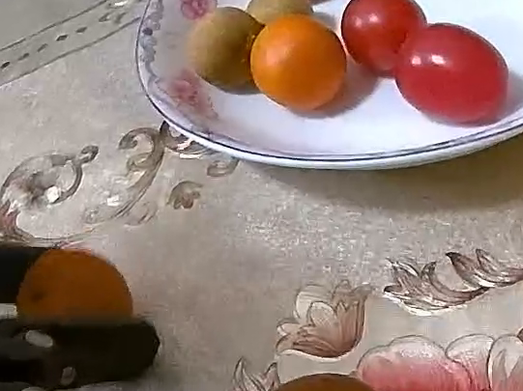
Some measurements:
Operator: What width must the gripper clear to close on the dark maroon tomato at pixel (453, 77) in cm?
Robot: 3.4 cm
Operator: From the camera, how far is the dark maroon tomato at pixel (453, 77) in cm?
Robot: 20.2 cm
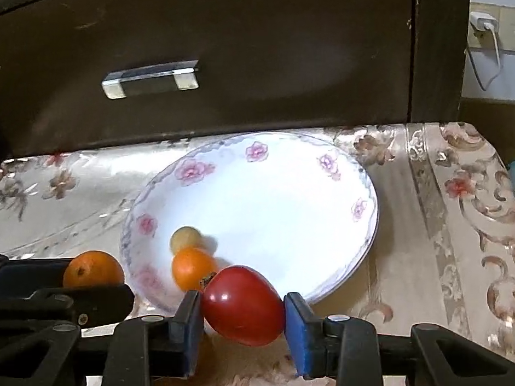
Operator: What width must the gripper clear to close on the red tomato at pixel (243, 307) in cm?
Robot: 3.1 cm
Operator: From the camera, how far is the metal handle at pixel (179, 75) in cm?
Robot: 33.0 cm
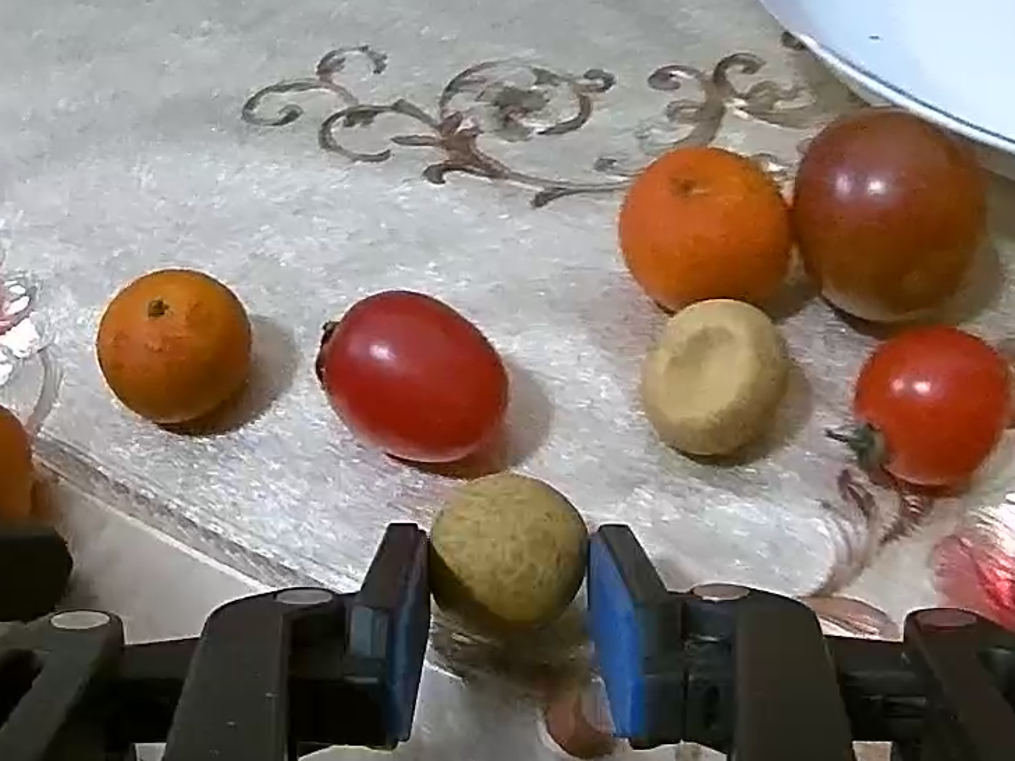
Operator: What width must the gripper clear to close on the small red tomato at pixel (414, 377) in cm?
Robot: 3.5 cm
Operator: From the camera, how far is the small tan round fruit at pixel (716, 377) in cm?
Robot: 18.1 cm
